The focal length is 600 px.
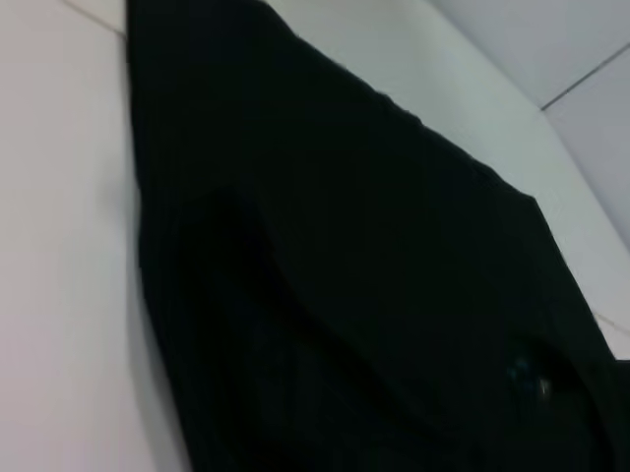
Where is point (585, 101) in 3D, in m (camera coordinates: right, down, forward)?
(0.493, -0.246, 1.078)

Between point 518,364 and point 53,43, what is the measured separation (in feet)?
1.077

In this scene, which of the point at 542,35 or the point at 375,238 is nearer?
the point at 375,238

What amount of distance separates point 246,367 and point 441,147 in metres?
0.388

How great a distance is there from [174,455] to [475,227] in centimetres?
36.2

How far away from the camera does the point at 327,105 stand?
0.419 meters

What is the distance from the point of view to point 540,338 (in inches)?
17.69

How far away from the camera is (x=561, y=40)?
3.367ft

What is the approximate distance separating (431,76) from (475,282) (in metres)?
0.346

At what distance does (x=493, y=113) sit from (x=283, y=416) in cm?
69.6

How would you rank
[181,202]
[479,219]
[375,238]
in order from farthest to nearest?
[479,219], [375,238], [181,202]

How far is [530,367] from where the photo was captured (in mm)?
408

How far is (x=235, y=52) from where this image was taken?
0.364 m

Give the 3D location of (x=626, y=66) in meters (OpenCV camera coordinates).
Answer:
(0.547, -0.299, 1.041)

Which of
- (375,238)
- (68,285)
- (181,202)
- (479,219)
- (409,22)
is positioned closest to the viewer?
(68,285)

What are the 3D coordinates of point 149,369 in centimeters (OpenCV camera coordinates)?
(-5.3, 4.3, 19.9)

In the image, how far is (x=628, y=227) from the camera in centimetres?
97.4

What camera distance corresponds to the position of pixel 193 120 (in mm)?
290

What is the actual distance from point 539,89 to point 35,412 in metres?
1.102

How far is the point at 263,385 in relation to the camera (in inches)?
8.54

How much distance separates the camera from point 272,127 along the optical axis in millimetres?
344

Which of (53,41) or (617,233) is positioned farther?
(617,233)

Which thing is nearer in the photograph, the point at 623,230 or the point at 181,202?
the point at 181,202
